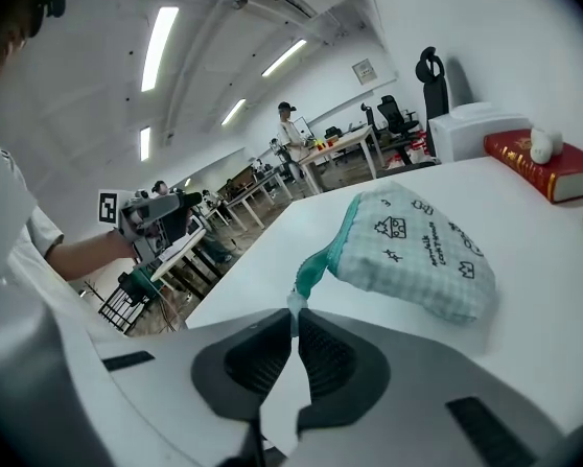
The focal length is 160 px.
[INFO] the point at (333, 187) camera depth: 294 centimetres.
[INFO] the point at (404, 116) range from camera: 263 centimetres.
[INFO] range delta the point at (184, 180) minus the point at (409, 103): 191 centimetres.
